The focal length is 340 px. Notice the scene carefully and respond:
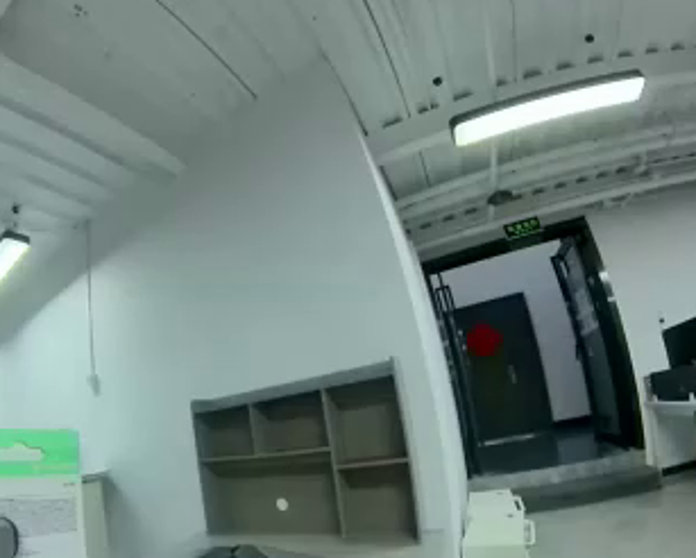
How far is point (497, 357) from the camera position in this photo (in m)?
4.558

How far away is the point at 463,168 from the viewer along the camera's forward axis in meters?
2.853

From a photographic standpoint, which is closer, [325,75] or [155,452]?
[155,452]

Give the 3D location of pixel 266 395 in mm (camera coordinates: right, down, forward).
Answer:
(-292, 428, 1191)

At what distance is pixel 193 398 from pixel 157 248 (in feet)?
2.871

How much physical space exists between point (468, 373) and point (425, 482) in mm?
3785

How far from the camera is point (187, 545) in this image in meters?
0.984

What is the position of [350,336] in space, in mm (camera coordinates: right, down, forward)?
(12, 211, 1280)

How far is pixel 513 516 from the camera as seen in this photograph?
139.9 centimetres

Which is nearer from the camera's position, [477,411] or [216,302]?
[216,302]

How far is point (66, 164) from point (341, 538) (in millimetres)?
2336

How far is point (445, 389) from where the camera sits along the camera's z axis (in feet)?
4.955

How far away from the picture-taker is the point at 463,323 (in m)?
4.810

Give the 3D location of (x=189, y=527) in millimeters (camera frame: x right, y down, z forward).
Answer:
(-692, 1143, 1186)

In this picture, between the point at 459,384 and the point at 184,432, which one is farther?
the point at 459,384

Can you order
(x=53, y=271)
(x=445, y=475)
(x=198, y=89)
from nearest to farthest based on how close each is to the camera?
(x=445, y=475)
(x=198, y=89)
(x=53, y=271)

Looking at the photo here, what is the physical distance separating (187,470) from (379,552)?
969 mm

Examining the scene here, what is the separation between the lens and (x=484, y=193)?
295.1 cm

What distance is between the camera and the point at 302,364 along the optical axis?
4.256 feet

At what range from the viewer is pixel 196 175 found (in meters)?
1.763

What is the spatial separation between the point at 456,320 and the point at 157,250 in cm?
408.7

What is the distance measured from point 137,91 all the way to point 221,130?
484mm

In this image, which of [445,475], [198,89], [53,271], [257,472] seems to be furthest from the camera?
[53,271]
